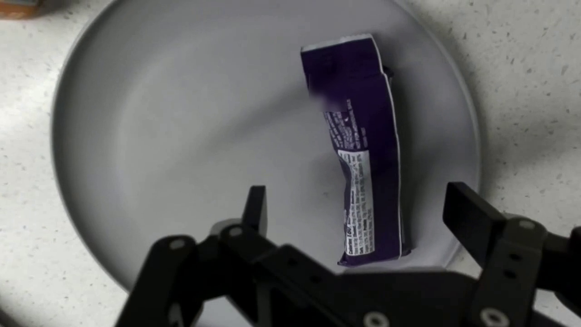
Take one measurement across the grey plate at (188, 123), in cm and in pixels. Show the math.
Real span ≈ 25.4 cm
Edge pixels: (53, 149), (476, 119)
Span in the image = sqrt((476 - 53)^2 + (149 - 119)^2) = 424 px
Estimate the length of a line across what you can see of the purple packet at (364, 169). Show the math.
Real span ≈ 13.6 cm
Edge pixels: (341, 38), (381, 260)
Span in the image = sqrt((381 - 341)^2 + (260 - 38)^2) = 226 px
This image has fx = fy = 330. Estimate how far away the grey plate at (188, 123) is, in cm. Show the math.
Distance = focal length * real span / span in the image = 330 * 25.4 / 424 = 19.8 cm
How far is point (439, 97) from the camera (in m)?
0.188
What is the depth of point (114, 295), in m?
0.271
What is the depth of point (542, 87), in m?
0.190
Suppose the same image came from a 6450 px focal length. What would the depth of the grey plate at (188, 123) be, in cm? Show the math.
Distance = focal length * real span / span in the image = 6450 * 25.4 / 424 = 386.4 cm
